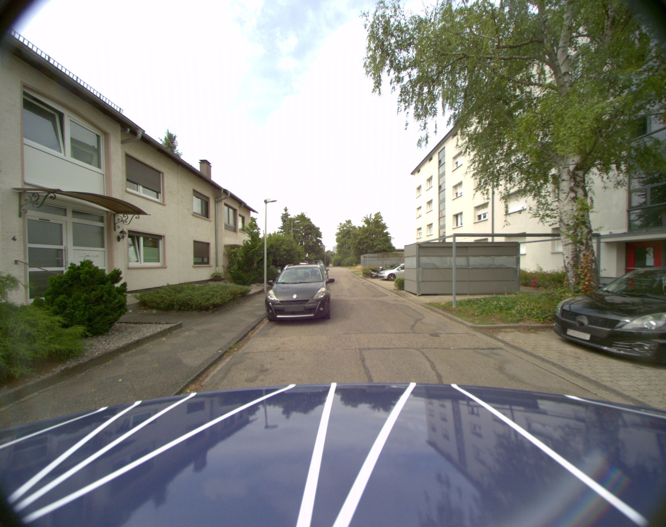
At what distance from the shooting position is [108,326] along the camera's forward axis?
4.03m

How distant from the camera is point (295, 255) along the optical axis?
26.0 meters

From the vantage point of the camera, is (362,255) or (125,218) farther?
(362,255)

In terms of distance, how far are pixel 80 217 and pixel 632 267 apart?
19.4 meters

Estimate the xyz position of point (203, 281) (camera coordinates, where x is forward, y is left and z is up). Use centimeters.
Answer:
(1349, 753, -91)

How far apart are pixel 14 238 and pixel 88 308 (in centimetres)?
318

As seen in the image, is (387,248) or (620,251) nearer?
(620,251)

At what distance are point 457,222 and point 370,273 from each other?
9702 mm

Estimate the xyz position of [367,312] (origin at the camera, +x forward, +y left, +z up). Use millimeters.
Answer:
(7780, -1091, -1533)

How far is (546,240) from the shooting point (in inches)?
276

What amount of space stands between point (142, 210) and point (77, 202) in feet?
10.4

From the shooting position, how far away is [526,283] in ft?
40.6

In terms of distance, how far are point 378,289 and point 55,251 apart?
12892 mm

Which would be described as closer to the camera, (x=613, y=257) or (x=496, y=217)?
(x=613, y=257)

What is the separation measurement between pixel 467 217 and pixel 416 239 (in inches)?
480

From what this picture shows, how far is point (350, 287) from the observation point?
593 inches

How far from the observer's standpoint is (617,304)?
4.23 m

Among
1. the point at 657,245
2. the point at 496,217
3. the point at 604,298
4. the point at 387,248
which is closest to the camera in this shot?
the point at 604,298

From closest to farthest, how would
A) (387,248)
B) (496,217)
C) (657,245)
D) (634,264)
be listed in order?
(657,245) < (634,264) < (496,217) < (387,248)

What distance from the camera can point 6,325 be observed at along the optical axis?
283 centimetres

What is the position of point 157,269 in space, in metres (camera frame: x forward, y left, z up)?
(9.88, 7.46, -0.16)

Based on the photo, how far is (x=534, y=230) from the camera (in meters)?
13.7

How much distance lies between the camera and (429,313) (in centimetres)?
747
